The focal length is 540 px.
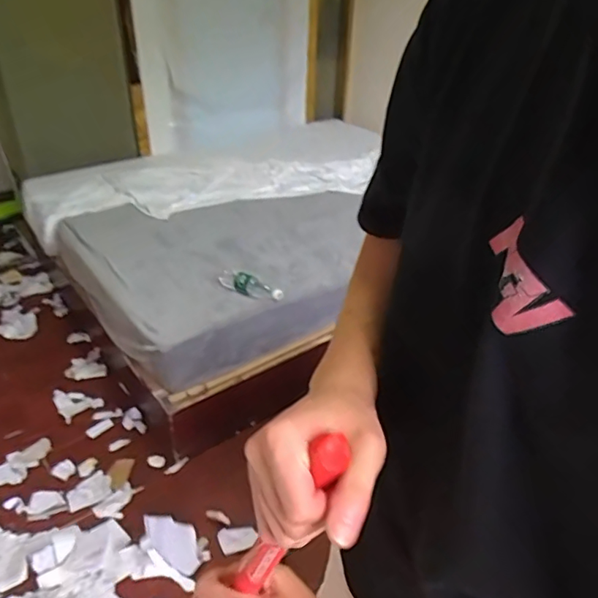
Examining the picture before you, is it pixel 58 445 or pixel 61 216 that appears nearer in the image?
pixel 58 445

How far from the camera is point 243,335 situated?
5.409 feet

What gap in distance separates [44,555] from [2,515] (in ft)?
0.697

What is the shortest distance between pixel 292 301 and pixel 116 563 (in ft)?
2.896

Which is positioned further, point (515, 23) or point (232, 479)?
point (232, 479)

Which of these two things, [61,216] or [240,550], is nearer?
[240,550]

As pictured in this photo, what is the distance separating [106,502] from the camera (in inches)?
59.67

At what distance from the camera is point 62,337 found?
6.955ft

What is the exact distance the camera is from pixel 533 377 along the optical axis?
0.820ft

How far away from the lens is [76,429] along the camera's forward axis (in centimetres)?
174.7

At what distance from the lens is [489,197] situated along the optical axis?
0.281 m

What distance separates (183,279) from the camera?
1.866 m

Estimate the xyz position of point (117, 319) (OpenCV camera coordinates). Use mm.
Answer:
(-558, 64, 1647)

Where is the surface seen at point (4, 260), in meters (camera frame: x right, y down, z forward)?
(-1.401, -0.183, 2.551)

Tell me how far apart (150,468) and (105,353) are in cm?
57.0

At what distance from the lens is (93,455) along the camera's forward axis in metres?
1.680

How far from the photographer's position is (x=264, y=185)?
254.2cm

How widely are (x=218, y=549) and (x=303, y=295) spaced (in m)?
0.794

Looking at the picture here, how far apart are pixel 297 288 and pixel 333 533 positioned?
4.896 ft

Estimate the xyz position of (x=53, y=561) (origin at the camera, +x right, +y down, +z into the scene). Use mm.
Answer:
(-629, 672, 1373)

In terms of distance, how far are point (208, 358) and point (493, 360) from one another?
1381 mm

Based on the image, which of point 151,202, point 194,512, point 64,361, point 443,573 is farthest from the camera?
point 151,202

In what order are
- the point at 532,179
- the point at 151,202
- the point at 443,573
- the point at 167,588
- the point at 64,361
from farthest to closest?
1. the point at 151,202
2. the point at 64,361
3. the point at 167,588
4. the point at 443,573
5. the point at 532,179
